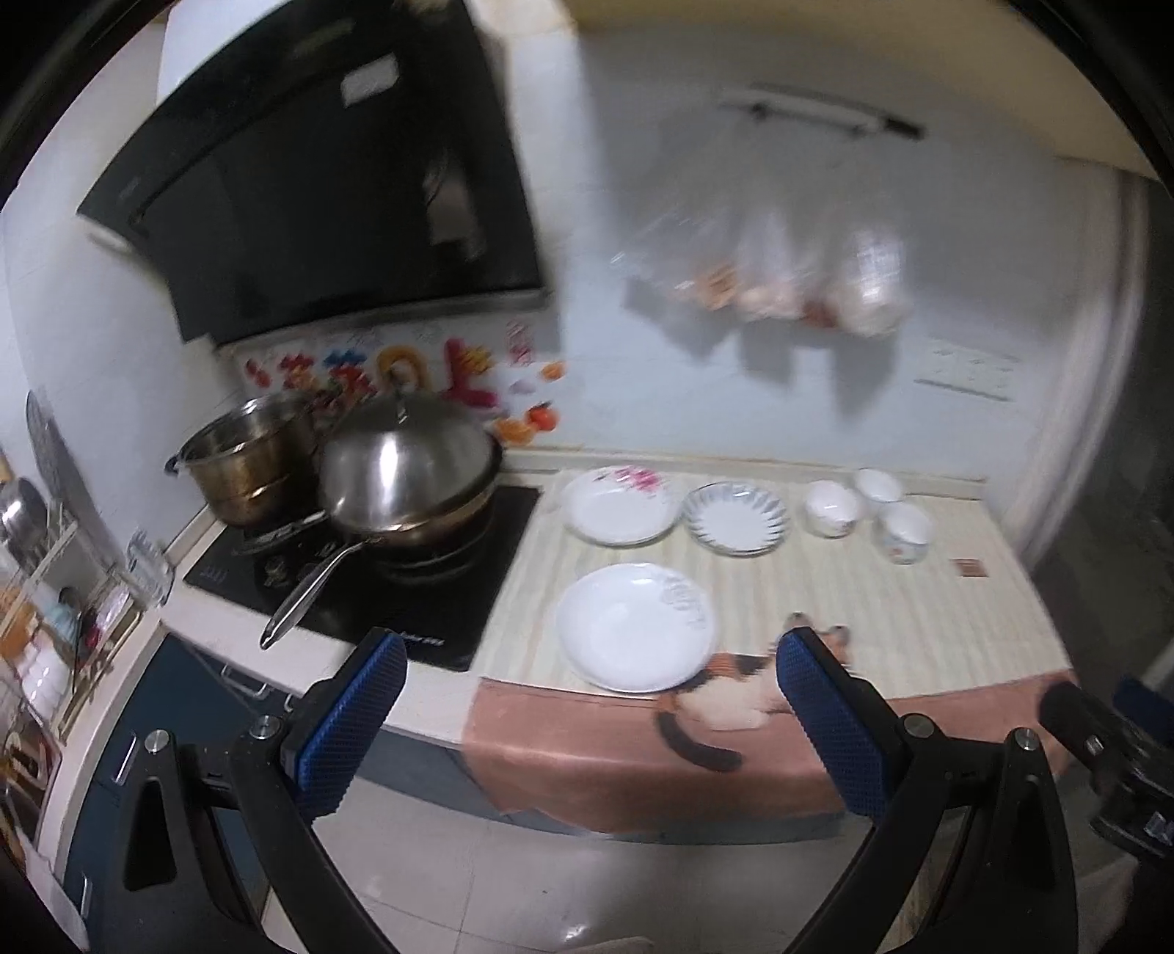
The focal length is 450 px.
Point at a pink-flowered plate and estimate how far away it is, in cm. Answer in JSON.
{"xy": [621, 505], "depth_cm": 85.0}
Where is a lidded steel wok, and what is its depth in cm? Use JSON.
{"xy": [408, 478], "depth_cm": 58.8}
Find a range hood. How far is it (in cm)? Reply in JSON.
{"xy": [316, 169], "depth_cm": 50.1}
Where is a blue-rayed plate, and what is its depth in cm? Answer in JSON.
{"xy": [736, 518], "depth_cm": 80.5}
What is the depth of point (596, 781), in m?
0.471
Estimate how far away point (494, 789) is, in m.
0.530
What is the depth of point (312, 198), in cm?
53.7
